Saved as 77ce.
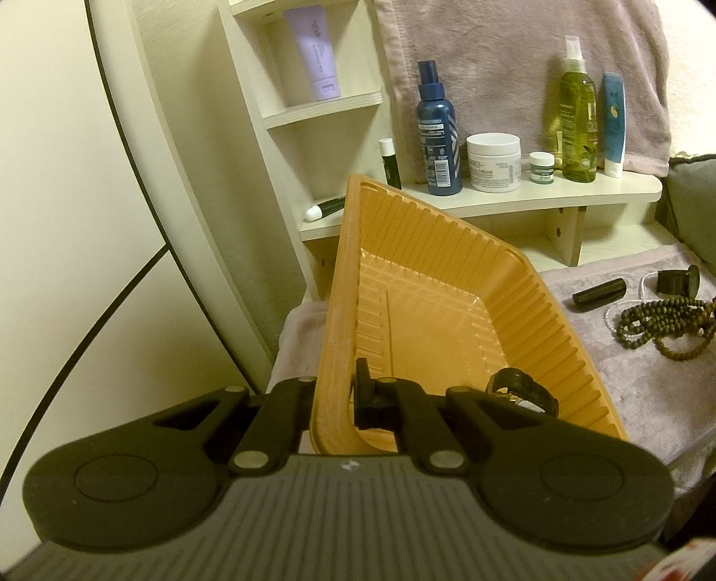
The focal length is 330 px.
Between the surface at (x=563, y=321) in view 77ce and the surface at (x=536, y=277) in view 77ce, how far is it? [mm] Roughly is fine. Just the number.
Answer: 68
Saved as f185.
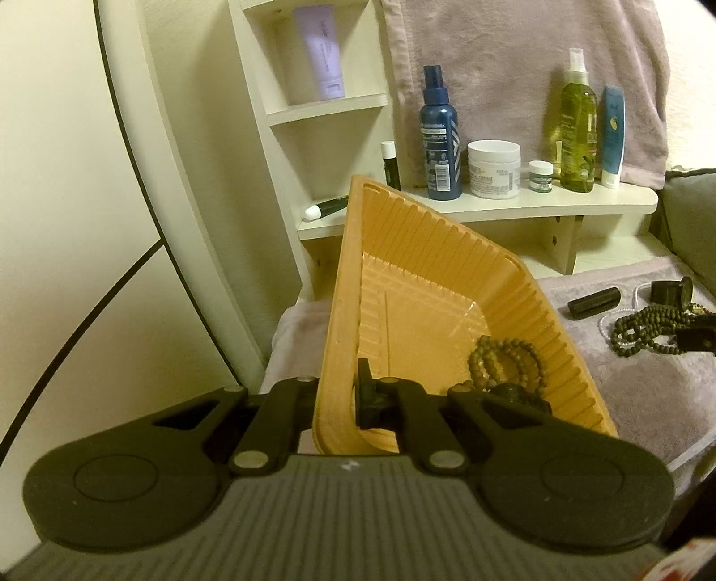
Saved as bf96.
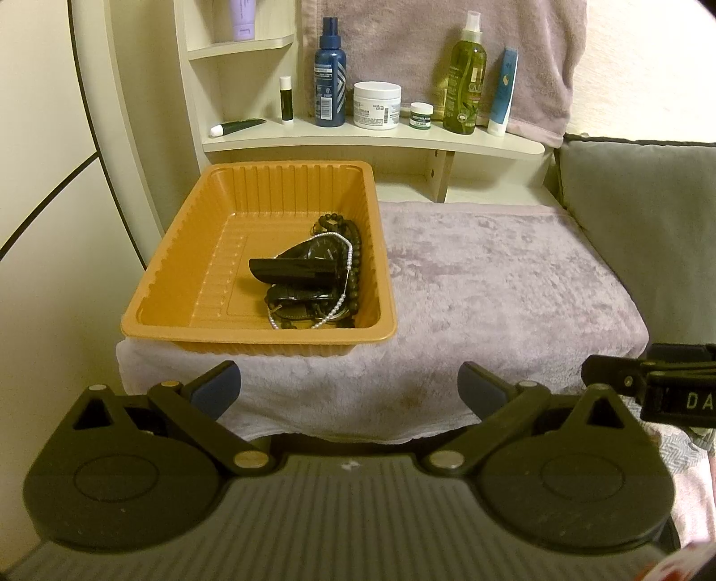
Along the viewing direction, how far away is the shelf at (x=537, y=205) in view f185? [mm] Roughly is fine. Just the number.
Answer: 315
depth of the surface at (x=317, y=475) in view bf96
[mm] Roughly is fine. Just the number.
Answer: 54
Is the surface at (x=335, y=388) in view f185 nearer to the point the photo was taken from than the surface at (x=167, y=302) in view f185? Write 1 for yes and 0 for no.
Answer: 1
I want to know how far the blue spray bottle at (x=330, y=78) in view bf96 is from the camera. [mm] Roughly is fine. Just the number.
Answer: 354
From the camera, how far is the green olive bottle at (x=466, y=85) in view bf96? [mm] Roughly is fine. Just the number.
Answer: 359
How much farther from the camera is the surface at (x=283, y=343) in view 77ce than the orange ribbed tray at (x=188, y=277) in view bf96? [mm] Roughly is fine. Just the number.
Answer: 60
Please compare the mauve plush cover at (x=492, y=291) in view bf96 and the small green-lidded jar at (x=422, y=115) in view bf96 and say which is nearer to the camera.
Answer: mauve plush cover
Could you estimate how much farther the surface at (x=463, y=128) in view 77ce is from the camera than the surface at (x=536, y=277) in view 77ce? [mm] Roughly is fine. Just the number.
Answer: 52
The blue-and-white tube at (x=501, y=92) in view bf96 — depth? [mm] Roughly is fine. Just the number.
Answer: 380
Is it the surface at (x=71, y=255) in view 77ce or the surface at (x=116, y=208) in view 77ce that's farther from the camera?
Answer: surface at (x=116, y=208) in view 77ce
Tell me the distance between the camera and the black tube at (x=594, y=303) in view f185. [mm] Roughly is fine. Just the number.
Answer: 284
